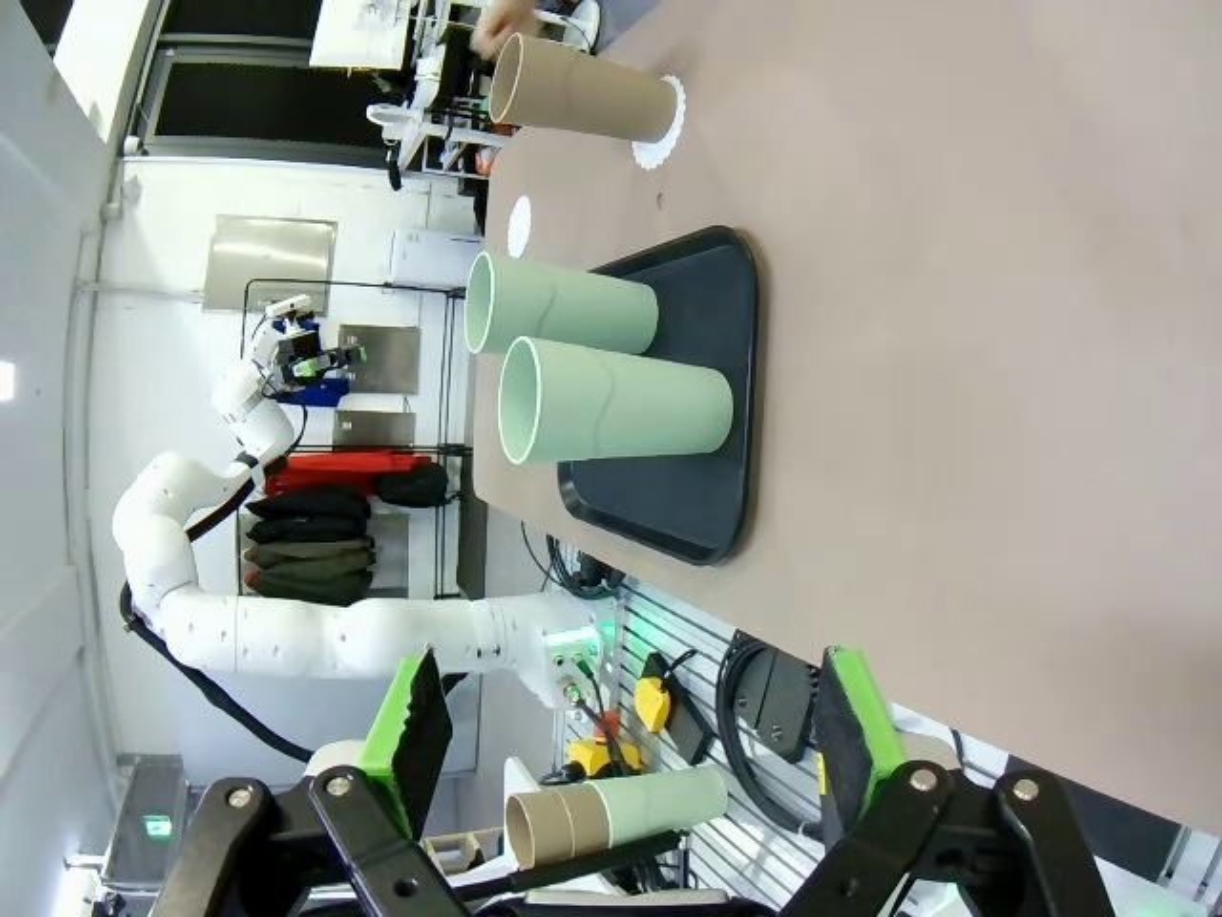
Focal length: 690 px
Looking at the image, the tray at pixel (x=676, y=505) is positioned relative to the cardboard tube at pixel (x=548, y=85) in this vertical direction: down.
Going from the green cup at pixel (x=575, y=402) to the tray at pixel (x=676, y=505) in camera left/right, up/down and forward/back terms: 0.08 metres right, 0.07 metres down and 0.14 metres forward.
